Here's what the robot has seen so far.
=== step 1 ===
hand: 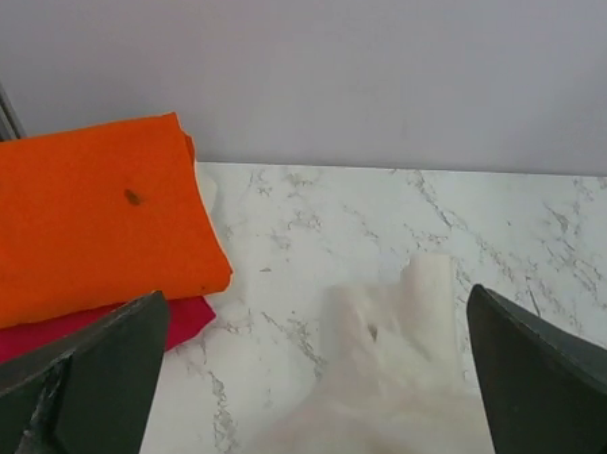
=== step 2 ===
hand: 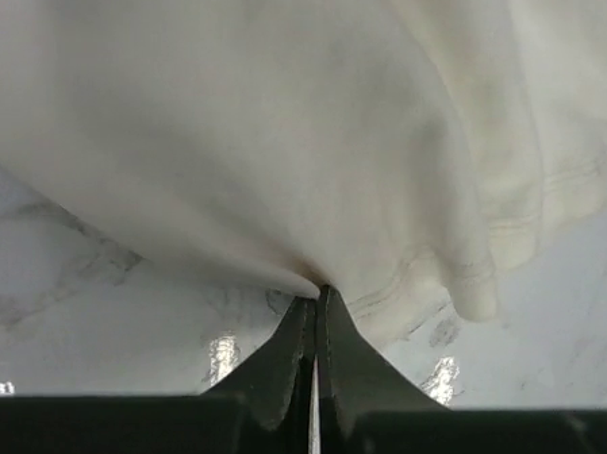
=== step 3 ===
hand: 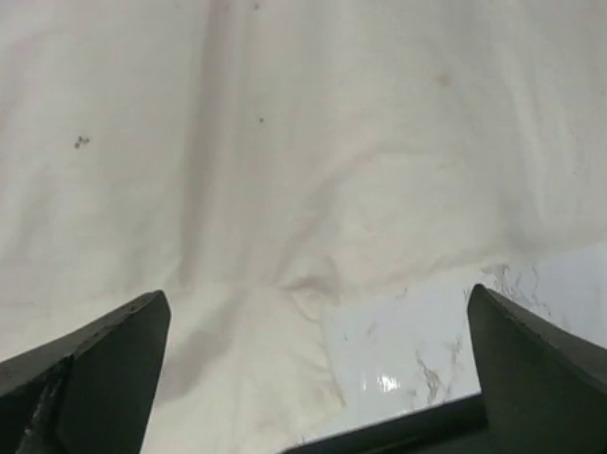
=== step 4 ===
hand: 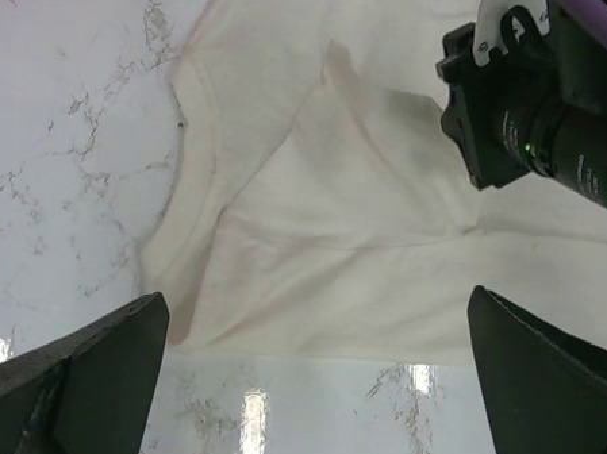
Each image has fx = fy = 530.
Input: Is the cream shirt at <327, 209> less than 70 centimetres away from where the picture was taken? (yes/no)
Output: Yes
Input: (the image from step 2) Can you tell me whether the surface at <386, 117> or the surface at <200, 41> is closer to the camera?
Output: The surface at <200, 41>
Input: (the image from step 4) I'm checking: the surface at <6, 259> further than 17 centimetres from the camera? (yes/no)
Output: Yes
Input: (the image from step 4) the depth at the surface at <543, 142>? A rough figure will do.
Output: 26 centimetres
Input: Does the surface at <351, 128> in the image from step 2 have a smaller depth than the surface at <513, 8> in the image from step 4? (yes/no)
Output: Yes
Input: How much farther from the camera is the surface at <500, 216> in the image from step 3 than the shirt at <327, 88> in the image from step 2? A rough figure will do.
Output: 34 centimetres
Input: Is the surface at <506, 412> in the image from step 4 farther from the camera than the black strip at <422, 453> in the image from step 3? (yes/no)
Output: No
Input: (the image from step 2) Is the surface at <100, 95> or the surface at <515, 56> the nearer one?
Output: The surface at <100, 95>
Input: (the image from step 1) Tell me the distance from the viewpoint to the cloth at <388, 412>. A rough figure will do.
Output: 47 centimetres
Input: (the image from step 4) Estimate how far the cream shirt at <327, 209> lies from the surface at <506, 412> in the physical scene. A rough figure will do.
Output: 31 centimetres
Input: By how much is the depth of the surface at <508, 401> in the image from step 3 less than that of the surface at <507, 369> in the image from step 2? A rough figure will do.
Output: 10 centimetres
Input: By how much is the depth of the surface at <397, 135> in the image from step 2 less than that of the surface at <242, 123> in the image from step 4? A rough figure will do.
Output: 27 centimetres
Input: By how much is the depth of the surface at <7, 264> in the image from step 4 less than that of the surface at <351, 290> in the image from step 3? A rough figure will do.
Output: 8 centimetres
